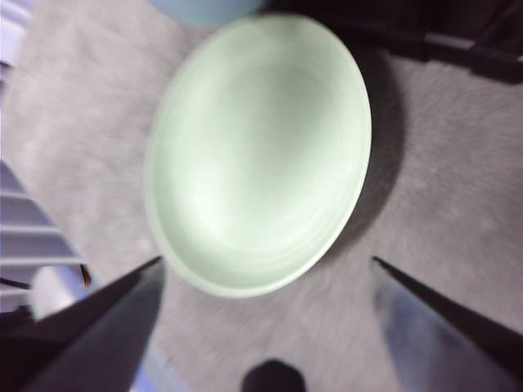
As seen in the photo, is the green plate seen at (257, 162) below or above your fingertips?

In the photo, the green plate seen at (257, 162) is above the fingertips.

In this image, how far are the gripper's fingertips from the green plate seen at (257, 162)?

From the end effector fingertips to the green plate seen at (257, 162) it is 0.161 meters.

